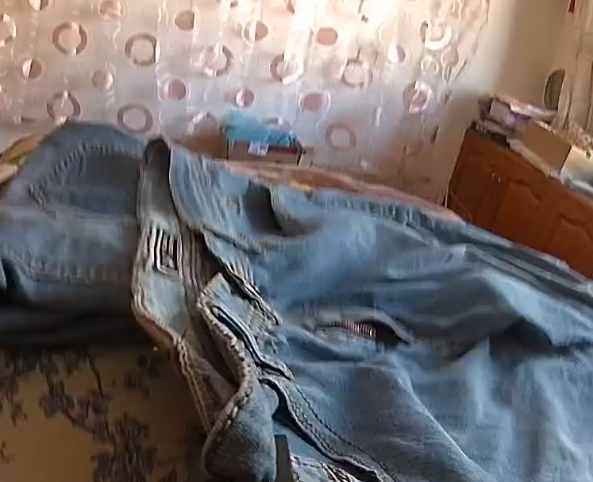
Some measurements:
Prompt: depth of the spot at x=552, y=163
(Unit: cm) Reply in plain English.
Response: Looking through the camera, the spot at x=552, y=163 is about 181.8 cm away.

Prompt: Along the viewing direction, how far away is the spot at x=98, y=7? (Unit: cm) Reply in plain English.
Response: The camera sees the spot at x=98, y=7 at a depth of 178.1 cm.

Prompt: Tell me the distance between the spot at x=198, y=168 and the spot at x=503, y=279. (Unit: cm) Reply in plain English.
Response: In the real scene, the spot at x=198, y=168 and the spot at x=503, y=279 are separated by 29.5 cm, point to point.

